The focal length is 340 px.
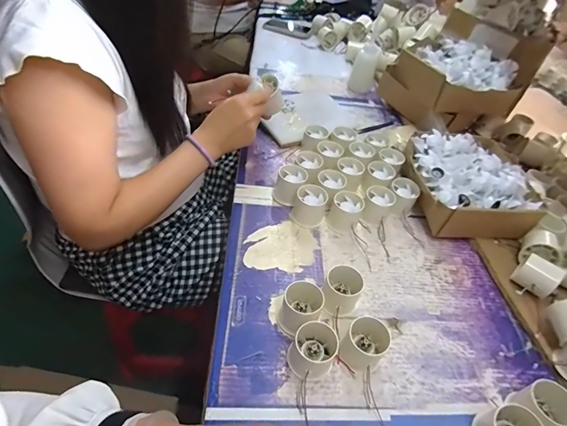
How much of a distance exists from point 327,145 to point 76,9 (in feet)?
1.384

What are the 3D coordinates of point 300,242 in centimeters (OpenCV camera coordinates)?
(2.9, 4.9, 55.3)

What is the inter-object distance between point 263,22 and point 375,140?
732mm

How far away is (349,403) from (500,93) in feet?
2.265

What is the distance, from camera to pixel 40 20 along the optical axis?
15.04 inches

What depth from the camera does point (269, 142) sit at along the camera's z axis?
28.92 inches

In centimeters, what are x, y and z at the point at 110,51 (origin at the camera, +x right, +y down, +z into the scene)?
(-20.9, -19.4, 44.3)

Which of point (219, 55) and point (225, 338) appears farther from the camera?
point (219, 55)

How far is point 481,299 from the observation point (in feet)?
1.670

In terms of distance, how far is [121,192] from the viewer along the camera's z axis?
1.652 feet

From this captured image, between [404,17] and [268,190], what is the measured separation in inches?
29.56

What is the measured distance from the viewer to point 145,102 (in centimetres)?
50.6

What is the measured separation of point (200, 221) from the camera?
667mm

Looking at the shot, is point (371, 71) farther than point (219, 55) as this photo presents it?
No

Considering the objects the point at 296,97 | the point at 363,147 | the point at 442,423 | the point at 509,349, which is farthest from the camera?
the point at 296,97

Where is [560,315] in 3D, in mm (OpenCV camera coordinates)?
(368, 136, 430)

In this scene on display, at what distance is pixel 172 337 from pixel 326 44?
3.315ft

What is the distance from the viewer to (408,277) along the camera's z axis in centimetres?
52.6

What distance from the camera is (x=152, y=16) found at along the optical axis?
0.417 meters

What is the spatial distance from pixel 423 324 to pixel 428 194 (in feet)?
0.747

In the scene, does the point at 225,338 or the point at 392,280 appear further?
the point at 392,280

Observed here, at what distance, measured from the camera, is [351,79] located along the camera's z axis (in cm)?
93.6

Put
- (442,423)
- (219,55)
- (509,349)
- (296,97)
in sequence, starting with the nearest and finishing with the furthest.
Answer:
(442,423) < (509,349) < (296,97) < (219,55)
